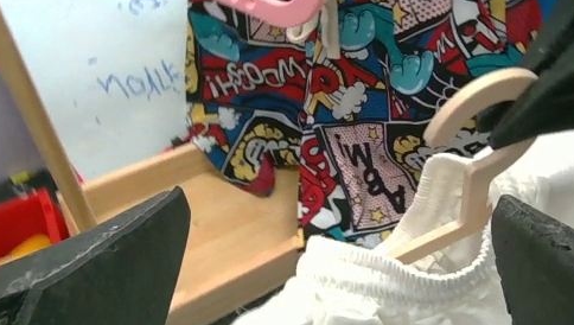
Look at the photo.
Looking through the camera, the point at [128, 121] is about 736 mm away.
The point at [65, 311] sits 91 mm from the camera.
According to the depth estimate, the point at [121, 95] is 732 mm from the camera.
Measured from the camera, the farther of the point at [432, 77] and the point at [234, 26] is the point at [234, 26].
